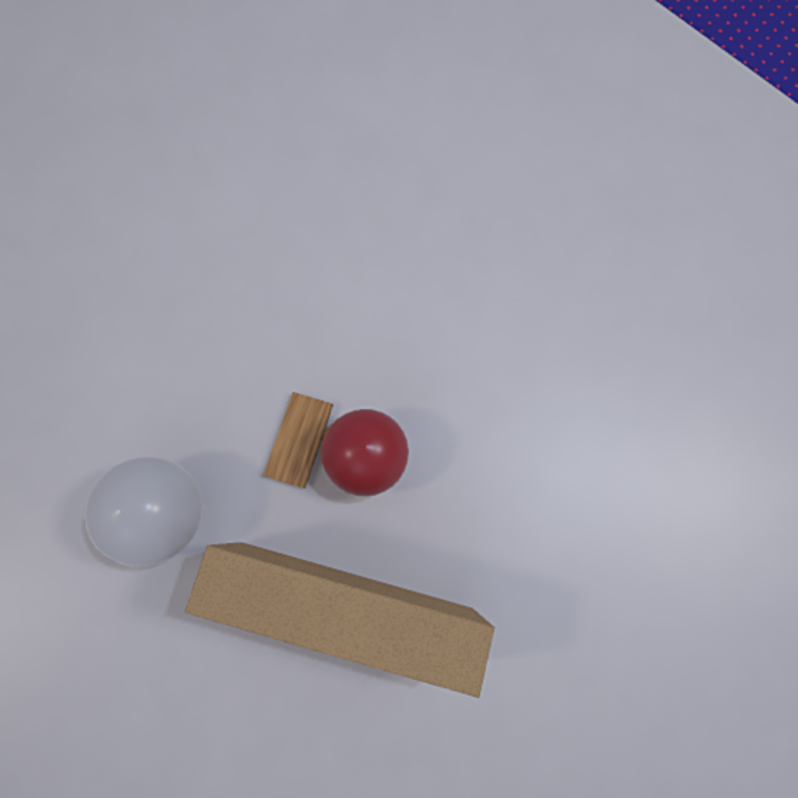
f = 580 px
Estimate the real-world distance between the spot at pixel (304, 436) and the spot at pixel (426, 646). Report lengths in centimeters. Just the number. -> 16.2
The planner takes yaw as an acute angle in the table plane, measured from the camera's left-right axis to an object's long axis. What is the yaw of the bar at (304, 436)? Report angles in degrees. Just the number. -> 73
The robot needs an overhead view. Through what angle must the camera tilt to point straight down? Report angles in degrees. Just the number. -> 13
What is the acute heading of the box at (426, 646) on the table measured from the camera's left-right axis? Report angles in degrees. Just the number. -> 15
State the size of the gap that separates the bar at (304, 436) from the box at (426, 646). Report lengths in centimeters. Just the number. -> 4.5
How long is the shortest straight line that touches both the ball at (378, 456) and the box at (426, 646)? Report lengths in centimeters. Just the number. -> 4.9
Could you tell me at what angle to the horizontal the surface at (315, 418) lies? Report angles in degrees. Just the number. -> 0
